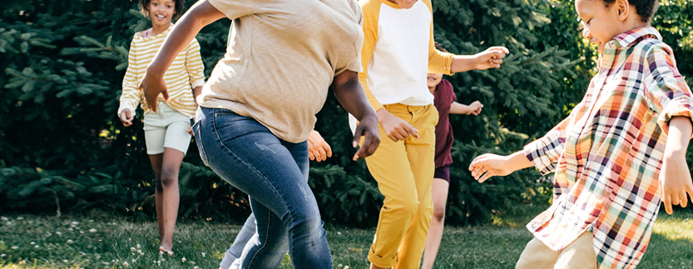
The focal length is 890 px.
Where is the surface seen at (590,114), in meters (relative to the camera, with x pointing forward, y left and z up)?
(2.85, -0.80, 0.07)

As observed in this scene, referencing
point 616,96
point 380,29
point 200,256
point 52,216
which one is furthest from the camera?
point 52,216

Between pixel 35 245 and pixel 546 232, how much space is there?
4.23m

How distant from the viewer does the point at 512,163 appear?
10.1 ft

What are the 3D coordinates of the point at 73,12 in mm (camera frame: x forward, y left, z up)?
(8587, 2545, 1135)

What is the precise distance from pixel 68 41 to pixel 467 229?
13.5ft

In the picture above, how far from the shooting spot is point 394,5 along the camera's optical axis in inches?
168

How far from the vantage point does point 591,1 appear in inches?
113

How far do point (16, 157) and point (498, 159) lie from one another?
21.2 ft

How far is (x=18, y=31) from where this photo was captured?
8.14 metres

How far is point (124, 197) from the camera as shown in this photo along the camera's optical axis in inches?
322

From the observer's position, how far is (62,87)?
8.07m

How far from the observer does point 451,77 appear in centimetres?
826

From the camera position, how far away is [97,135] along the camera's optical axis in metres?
8.84

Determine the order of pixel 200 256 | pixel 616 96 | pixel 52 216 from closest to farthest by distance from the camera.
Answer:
1. pixel 616 96
2. pixel 200 256
3. pixel 52 216

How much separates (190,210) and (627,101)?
602 centimetres

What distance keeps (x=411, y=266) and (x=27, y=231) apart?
12.4ft

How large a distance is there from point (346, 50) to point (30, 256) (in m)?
3.08

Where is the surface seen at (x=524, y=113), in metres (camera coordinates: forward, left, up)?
(8.61, -1.75, 0.20)

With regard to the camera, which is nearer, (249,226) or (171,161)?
(249,226)

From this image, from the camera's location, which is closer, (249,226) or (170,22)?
(249,226)

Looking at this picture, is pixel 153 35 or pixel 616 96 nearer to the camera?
pixel 616 96

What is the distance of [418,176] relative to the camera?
4431mm
